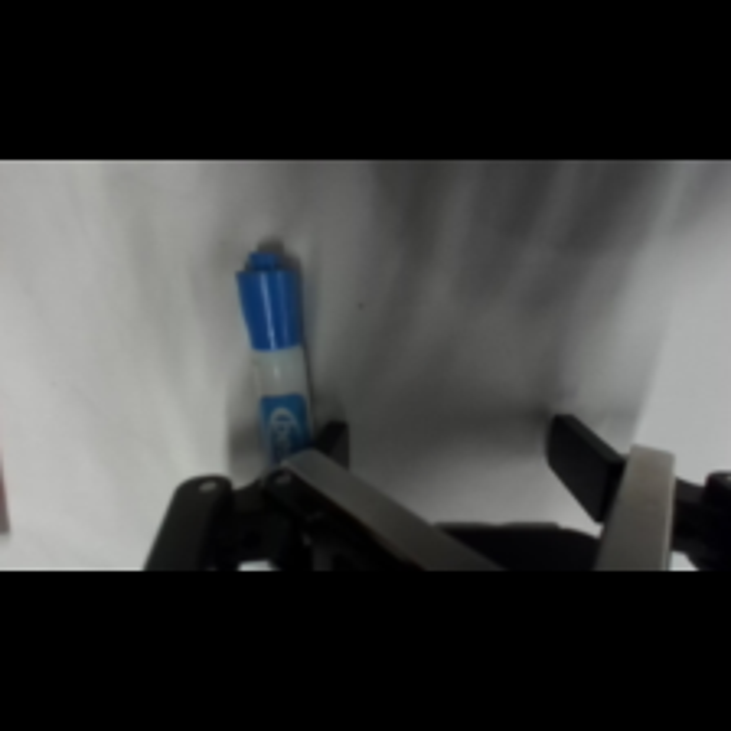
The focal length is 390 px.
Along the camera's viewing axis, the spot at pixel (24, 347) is 0.122 m out.
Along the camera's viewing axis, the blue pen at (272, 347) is 0.122 m out.
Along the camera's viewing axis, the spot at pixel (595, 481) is 0.116 m out.
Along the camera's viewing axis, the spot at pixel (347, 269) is 0.126 m out.
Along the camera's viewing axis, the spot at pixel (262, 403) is 0.127 m out.
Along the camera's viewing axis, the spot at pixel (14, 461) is 0.131 m out.
